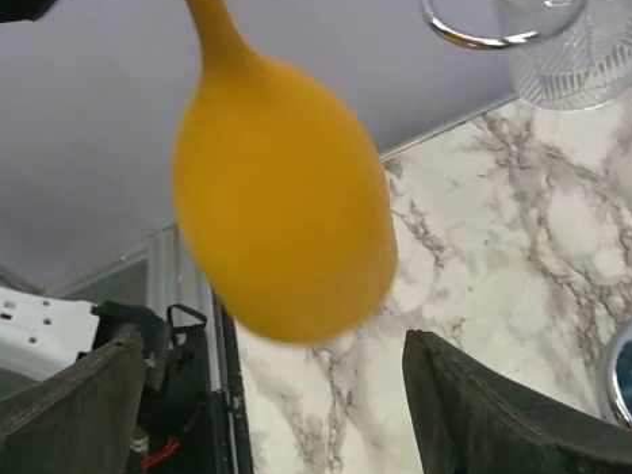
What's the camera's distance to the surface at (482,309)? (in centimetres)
47cm

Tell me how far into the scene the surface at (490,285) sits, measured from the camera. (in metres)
0.49m

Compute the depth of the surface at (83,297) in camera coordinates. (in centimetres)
71cm

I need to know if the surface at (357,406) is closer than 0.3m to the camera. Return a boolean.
false

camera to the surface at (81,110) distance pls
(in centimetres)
59cm

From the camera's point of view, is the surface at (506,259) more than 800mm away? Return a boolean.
false

